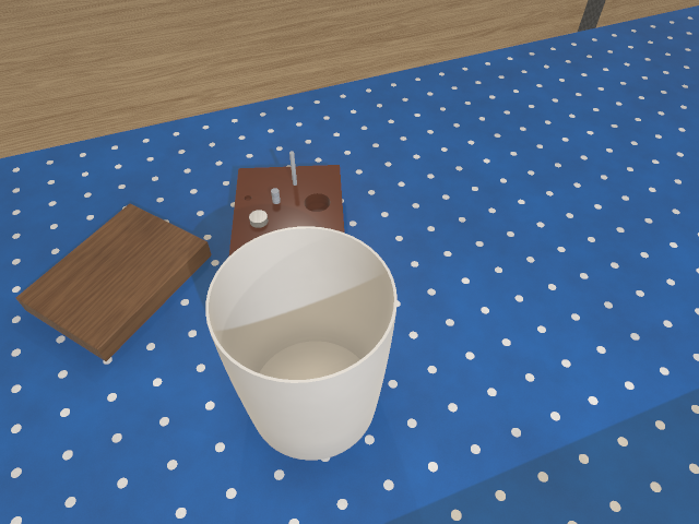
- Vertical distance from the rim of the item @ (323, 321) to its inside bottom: 13.7 cm
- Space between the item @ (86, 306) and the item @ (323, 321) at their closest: 11.7 cm
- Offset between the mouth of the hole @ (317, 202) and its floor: 1.3 cm
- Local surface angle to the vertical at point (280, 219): 90°
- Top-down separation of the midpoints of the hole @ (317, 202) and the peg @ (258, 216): 6.1 cm
